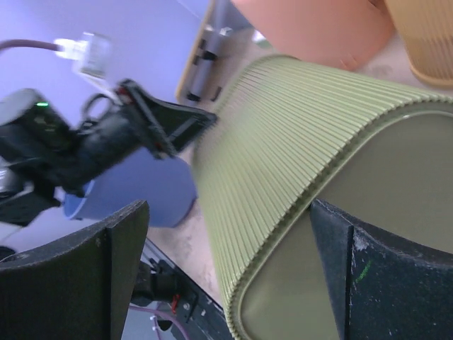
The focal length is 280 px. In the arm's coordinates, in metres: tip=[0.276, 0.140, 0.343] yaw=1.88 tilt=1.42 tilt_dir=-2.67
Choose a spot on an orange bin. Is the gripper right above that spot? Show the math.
Orange bin: at (335, 33)
Going straight down, the gripper lands at: (261, 214)
Error right in the image ≈ 0.004 m
Error up in the image ≈ 0.350 m
Image right, in the arm's axes = (cos(yaw), sin(yaw)) = (cos(1.88), sin(1.88)) = (-0.304, 0.953)
Image up, in the arm's axes = (-sin(yaw), cos(yaw)) = (-0.953, -0.304)
Move = error right × image right + error up × image up = 0.004 × (-0.304, 0.953) + 0.350 × (-0.953, -0.304) = (-0.335, -0.103) m
Target = tip + move = (0.276, 0.140) + (-0.335, -0.103) = (-0.059, 0.037) m
Distance to move = √((-0.335)² + (-0.103)²) = 0.350 m
Lined up (within 0.02 m)? 0.350 ≥ 0.02, so no
